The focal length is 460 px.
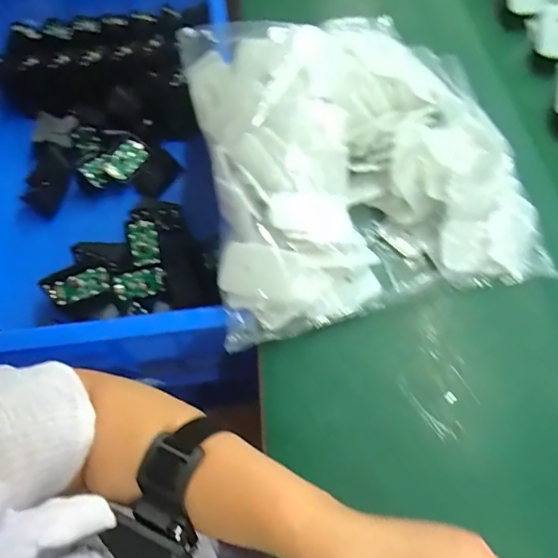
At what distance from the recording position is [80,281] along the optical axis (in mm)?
498

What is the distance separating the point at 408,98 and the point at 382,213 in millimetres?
118

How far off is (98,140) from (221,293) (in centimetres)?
38.4

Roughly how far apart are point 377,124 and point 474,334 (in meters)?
0.208

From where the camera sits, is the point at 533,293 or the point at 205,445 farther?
the point at 533,293

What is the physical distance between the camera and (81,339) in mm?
381

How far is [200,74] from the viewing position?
0.492 meters

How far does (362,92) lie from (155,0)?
490 millimetres

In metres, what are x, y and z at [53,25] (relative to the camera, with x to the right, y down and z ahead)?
(-0.340, -0.382, 0.677)

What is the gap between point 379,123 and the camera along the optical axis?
435mm

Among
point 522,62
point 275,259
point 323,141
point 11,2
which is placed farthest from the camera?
point 11,2

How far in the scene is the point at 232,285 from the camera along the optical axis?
39.2 centimetres

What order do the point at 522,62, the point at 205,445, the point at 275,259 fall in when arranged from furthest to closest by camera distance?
the point at 522,62 > the point at 275,259 > the point at 205,445

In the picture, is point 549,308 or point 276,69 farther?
point 276,69

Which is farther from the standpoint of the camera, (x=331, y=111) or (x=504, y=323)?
(x=331, y=111)

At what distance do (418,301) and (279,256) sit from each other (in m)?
0.123

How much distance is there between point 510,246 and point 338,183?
15.8 cm

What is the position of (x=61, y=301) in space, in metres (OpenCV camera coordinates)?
(-0.239, 0.024, 0.493)

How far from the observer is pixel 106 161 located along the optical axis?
24.54 inches

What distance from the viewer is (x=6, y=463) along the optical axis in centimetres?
22.1

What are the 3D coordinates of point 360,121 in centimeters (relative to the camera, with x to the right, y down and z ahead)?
(7.7, -15.1, 44.3)

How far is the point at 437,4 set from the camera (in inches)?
26.20

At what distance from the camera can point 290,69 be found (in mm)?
438
